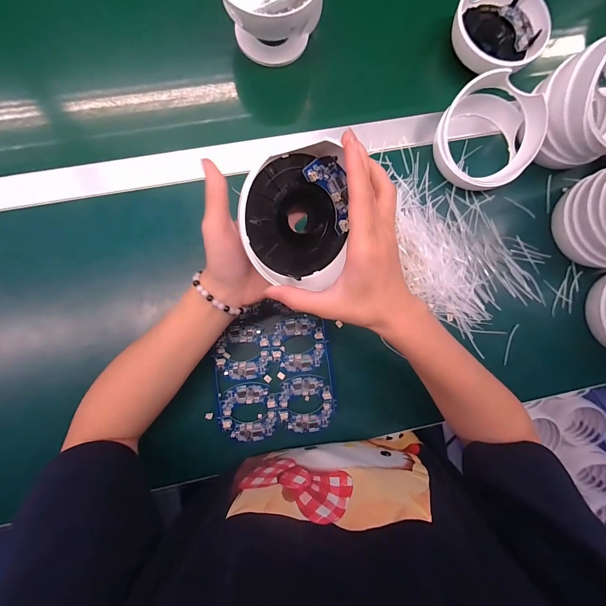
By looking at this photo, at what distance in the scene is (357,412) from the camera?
36.9 centimetres

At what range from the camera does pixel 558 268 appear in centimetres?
39.0

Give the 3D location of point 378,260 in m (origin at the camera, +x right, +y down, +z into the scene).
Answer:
(0.055, -0.031, 0.217)

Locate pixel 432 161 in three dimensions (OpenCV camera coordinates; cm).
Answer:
(16.8, -18.3, 39.0)

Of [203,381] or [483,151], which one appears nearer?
[203,381]

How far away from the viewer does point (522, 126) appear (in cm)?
38.0

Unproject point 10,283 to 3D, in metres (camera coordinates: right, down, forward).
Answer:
(-0.346, -0.023, 0.357)

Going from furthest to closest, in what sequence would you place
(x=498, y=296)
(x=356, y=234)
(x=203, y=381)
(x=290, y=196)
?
(x=498, y=296) > (x=203, y=381) > (x=290, y=196) > (x=356, y=234)

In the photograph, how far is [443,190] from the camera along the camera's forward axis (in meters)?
0.39

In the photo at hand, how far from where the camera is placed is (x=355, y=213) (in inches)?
8.10

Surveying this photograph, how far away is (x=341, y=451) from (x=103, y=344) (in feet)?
0.92

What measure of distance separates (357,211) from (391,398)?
0.25 m

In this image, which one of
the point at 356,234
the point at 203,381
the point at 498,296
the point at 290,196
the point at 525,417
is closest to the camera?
the point at 356,234

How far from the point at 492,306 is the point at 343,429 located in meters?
0.24

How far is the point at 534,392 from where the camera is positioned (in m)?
0.38

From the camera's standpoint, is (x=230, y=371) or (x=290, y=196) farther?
(x=230, y=371)

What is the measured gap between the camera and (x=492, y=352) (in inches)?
14.90

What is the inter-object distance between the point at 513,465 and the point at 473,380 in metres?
0.07

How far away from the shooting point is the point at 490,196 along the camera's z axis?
391mm

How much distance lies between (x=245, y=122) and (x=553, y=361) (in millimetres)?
576

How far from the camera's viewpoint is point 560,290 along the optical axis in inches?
15.37

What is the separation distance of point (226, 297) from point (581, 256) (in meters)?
0.43

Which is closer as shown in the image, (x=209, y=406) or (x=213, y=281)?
(x=213, y=281)
